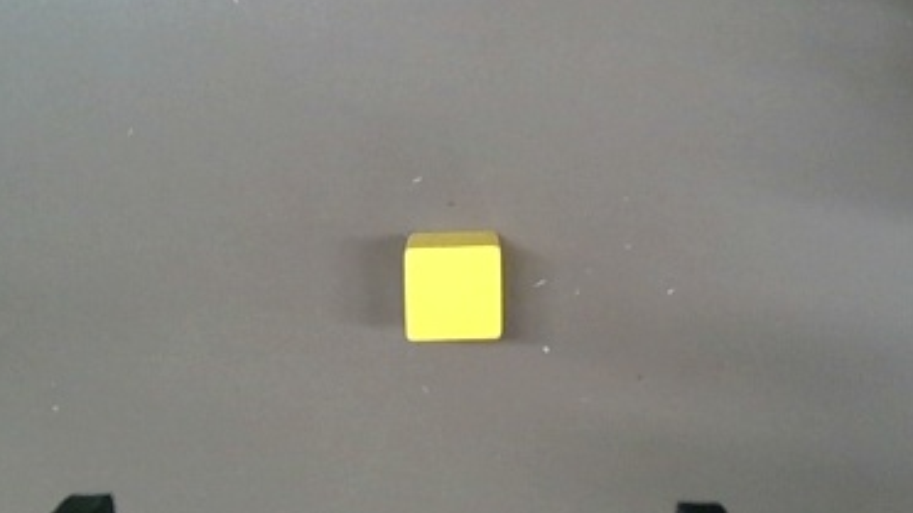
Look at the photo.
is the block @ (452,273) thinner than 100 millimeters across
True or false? true
